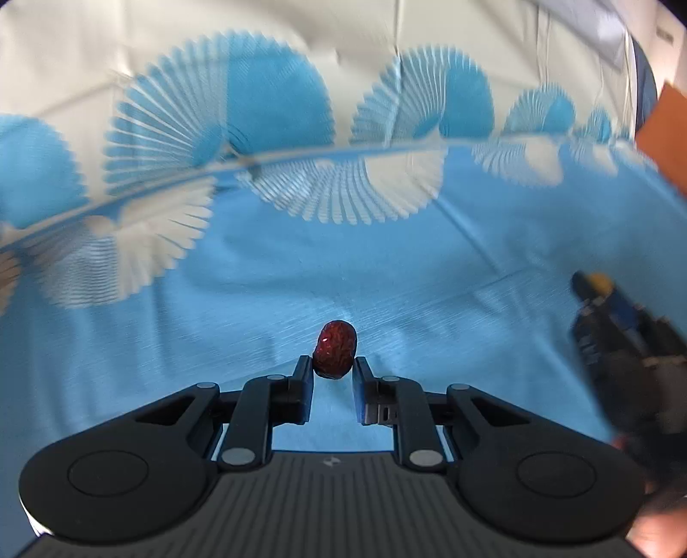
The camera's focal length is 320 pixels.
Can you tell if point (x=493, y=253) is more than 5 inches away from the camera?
yep

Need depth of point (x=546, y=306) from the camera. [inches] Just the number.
10.3

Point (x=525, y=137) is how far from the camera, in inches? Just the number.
18.0

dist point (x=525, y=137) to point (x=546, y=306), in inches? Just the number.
14.8

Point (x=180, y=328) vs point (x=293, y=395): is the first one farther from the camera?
yep

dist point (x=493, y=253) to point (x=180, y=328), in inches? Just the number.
11.9

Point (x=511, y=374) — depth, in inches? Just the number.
8.7

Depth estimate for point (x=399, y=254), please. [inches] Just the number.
11.5

